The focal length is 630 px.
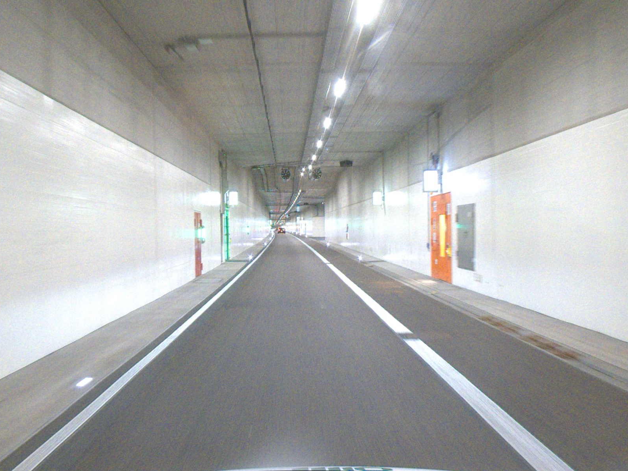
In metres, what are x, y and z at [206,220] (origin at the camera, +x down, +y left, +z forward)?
(-0.50, 3.74, 22.01)

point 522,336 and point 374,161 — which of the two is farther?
point 374,161

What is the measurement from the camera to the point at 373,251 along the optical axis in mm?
34346

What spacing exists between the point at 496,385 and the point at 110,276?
6451 mm

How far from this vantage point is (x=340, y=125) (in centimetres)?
2169

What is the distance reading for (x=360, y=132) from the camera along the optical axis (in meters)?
24.1

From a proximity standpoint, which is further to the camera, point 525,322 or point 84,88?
point 525,322

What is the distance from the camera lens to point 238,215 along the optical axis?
3785cm

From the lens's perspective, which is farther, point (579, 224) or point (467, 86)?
point (467, 86)

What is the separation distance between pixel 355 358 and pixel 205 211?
15.1m

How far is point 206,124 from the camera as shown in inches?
845

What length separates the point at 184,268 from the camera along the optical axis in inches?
688

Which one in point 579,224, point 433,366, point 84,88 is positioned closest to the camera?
point 433,366

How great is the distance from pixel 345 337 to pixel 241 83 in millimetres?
8351

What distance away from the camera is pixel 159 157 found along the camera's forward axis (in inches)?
560

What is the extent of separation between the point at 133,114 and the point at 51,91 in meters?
4.12

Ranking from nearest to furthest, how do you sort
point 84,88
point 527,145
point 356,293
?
point 84,88 → point 527,145 → point 356,293

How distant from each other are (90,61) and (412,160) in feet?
51.8

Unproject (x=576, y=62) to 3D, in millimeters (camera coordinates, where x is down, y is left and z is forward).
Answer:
(-2616, -4163, 10075)

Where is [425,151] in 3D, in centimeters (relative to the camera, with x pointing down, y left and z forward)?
(-265, -371, 2108)

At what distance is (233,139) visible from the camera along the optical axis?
25.1m

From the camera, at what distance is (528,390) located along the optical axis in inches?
248

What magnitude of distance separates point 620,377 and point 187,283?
12.5 m
